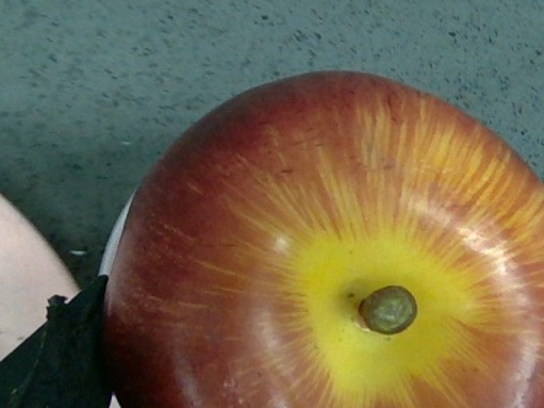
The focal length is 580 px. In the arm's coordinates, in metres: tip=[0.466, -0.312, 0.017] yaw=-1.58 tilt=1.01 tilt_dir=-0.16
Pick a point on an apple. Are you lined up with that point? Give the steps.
Apple: pixel (354, 336)
Going straight down, the gripper lands at: (343, 301)
Error right in the image ~ -0.007 m
Error up in the image ~ -0.012 m
Image right, in the arm's axes = (cos(yaw), sin(yaw)) = (cos(-1.58), sin(-1.58)) = (-0.009, -1.000)
Image up, in the arm's axes = (-sin(yaw), cos(yaw)) = (1.000, -0.009)
Move = error right * image right + error up * image up = -0.007 * (-0.009, -1.000) + (-0.012) * (1.000, -0.009) = (-0.012, 0.007) m
Target = tip + move = (0.466, -0.312) + (-0.012, 0.007) = (0.454, -0.305) m
Distance to move = sqrt((-0.012)**2 + 0.007**2) = 0.014 m
Lined up (within 0.02 m)? 0.014 < 0.02, so yes
